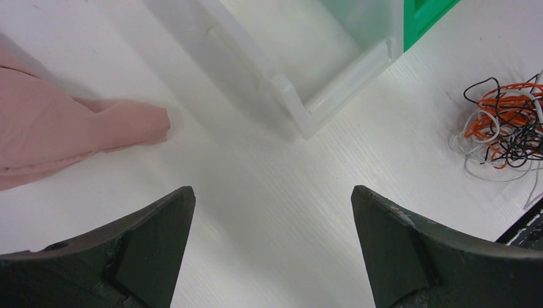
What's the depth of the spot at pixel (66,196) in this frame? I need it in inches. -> 9.9 inches
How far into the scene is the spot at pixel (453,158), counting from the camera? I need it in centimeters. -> 28.4 centimeters
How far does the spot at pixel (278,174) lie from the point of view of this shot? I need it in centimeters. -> 26.9 centimeters
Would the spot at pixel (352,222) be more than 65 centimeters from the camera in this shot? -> no
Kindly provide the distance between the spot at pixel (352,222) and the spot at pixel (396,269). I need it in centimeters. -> 18.6 centimeters
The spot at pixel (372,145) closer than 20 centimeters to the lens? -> no
